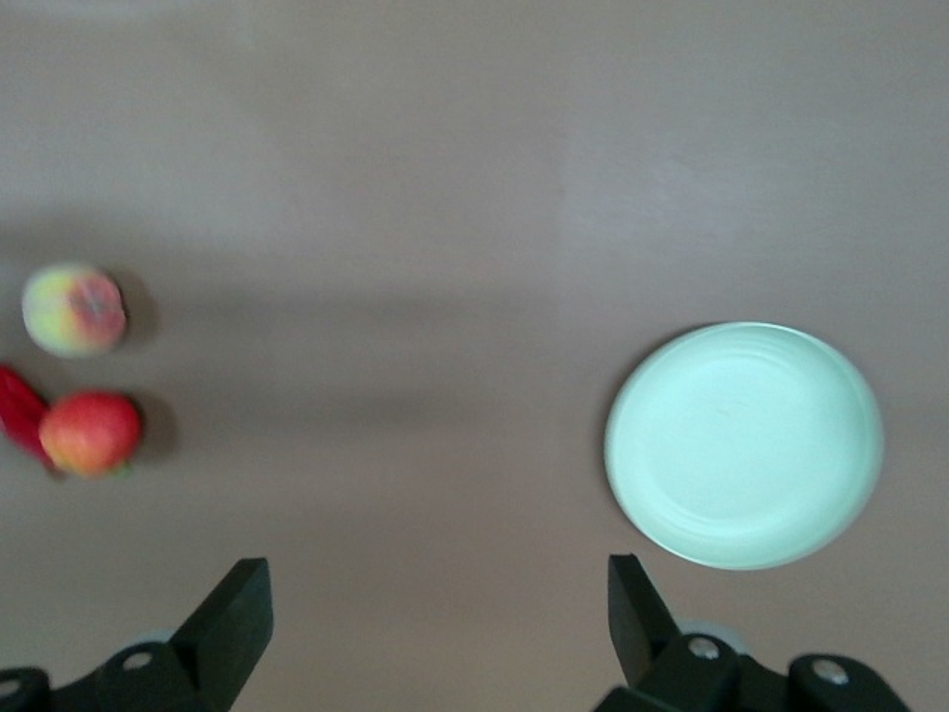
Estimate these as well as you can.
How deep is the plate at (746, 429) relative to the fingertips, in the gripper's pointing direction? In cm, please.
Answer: 34.0
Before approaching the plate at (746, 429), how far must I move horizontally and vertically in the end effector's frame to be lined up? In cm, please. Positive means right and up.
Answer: 25.3, -4.3
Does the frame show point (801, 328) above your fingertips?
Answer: yes
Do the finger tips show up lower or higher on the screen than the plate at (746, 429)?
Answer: lower
